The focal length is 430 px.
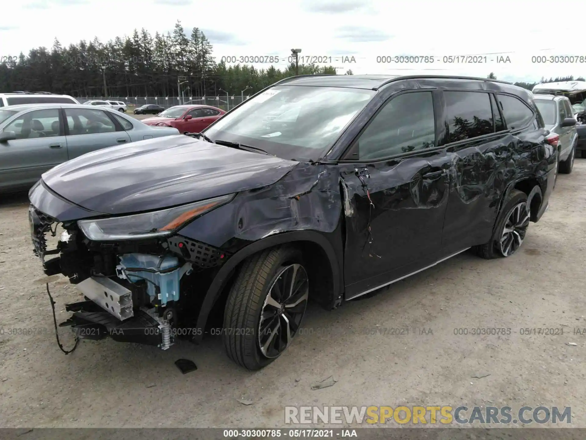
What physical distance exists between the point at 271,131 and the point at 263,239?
4.15 ft

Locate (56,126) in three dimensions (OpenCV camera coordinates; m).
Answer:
(-3.97, -1.56, 7.27)

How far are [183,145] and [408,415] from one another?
2539 mm

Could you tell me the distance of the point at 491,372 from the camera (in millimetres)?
3023

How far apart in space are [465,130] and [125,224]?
314 cm

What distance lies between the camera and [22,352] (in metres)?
3.04

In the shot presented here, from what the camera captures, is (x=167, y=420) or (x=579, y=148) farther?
(x=579, y=148)

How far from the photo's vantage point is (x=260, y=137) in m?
3.46

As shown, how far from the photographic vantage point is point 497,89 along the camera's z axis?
14.9 ft

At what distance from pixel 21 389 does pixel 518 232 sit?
16.7 ft

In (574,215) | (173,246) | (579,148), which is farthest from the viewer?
(579,148)

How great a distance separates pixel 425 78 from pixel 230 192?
2.21 m

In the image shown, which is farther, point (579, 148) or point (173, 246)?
point (579, 148)

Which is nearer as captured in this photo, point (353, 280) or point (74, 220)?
point (74, 220)

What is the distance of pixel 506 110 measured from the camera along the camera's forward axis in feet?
15.1

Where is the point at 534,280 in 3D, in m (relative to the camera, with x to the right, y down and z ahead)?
(2.51, 0.63, 4.50)

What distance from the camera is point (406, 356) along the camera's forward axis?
317 centimetres

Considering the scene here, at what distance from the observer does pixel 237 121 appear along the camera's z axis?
12.8ft

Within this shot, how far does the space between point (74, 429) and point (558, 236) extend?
6.11 meters

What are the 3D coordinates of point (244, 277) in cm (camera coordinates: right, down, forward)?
(-29, 35, 263)

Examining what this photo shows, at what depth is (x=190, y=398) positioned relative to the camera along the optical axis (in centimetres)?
265

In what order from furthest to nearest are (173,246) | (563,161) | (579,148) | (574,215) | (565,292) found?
(579,148) → (563,161) → (574,215) → (565,292) → (173,246)

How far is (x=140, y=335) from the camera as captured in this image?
2475mm
